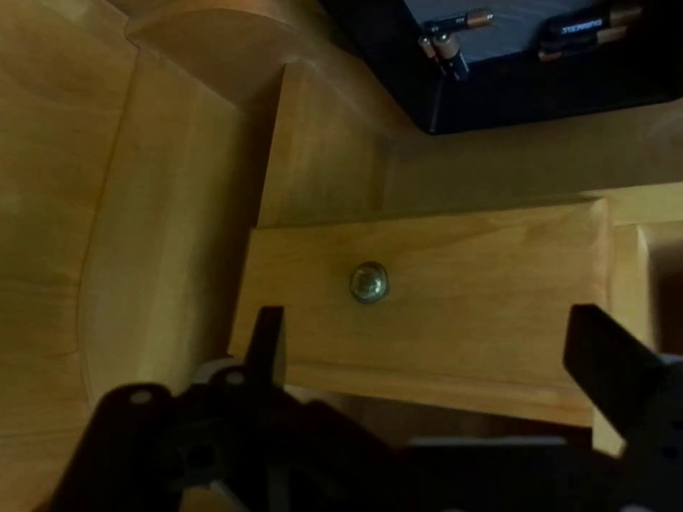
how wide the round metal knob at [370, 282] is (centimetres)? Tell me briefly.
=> The round metal knob at [370, 282] is roughly 1.9 centimetres across.
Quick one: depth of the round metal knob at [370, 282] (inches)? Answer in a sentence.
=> Along the camera's viewing axis, the round metal knob at [370, 282] is 10.1 inches out.
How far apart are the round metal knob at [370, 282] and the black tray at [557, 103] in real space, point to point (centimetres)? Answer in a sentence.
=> The vector from the round metal knob at [370, 282] to the black tray at [557, 103] has a length of 19.7 centimetres.
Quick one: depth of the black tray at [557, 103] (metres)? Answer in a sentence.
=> The estimated depth of the black tray at [557, 103] from the camera is 0.350 metres.
